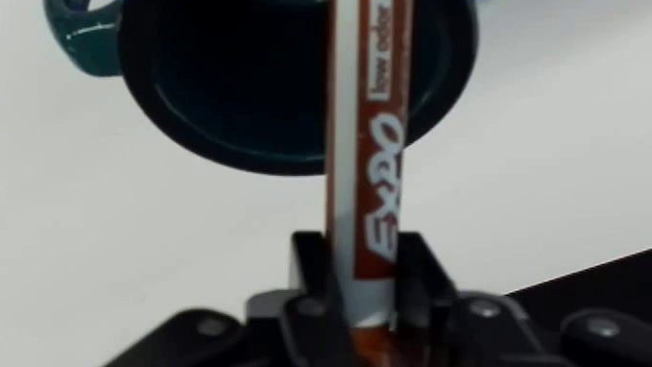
Q1. Check whether the distance from the camera to the spot at 339,266 is below 31 cm.
A1. Yep

Q2. Estimate how far from the lens the marker at 371,62 is. In centimetres, please. Tell me briefly.
A2. The depth is 14.6 cm.

Q3. Tell me the distance from the viewpoint to the mug at 230,44. In centimetres, please. Tell me briefly.
A3. 25.2 cm or so.

Q4. I'm trying to tell which is farther from the camera, the spot at 492,45 or the spot at 400,36. Tell me briefly.
A4. That would be the spot at 492,45.

Q5. Give the 3D distance separating the spot at 379,43 and the marker at 371,62. In centimetres, please. Tell me briefly.
A5. Around 0.4 cm, point to point.

